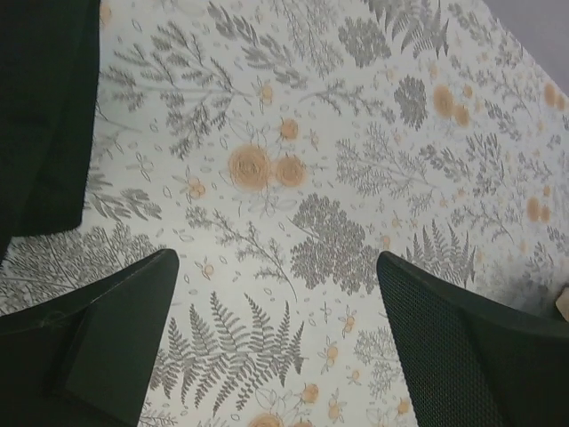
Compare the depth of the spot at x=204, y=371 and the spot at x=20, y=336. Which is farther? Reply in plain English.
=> Of the pair the spot at x=204, y=371 and the spot at x=20, y=336, the one farther out is the spot at x=204, y=371.
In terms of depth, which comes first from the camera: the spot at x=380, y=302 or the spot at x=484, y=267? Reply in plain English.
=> For the spot at x=380, y=302 versus the spot at x=484, y=267, closer to the camera is the spot at x=380, y=302.
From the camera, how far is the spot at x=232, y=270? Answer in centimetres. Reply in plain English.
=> The spot at x=232, y=270 sits 29.3 cm from the camera.
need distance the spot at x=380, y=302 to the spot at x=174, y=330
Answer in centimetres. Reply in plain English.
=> The spot at x=174, y=330 lies at a distance from the spot at x=380, y=302 of about 22.0 cm.
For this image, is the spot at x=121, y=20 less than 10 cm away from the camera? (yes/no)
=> no
